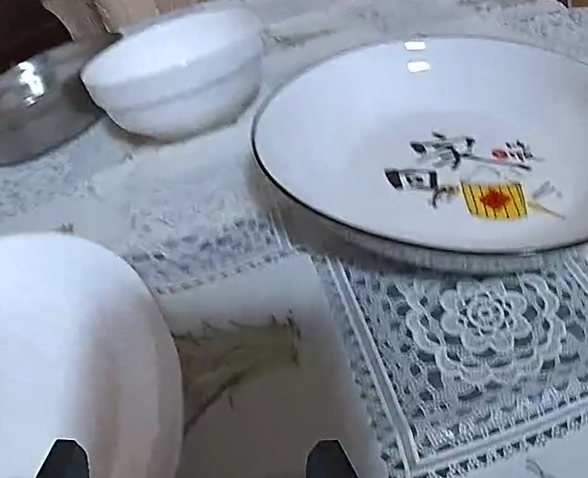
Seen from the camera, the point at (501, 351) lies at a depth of 0.155 m.
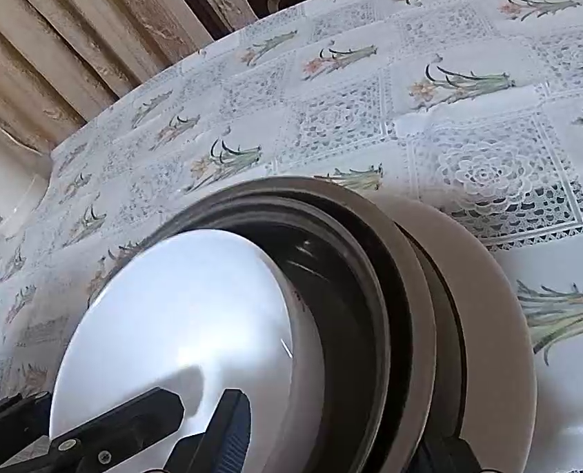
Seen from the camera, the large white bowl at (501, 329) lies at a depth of 0.131 m.
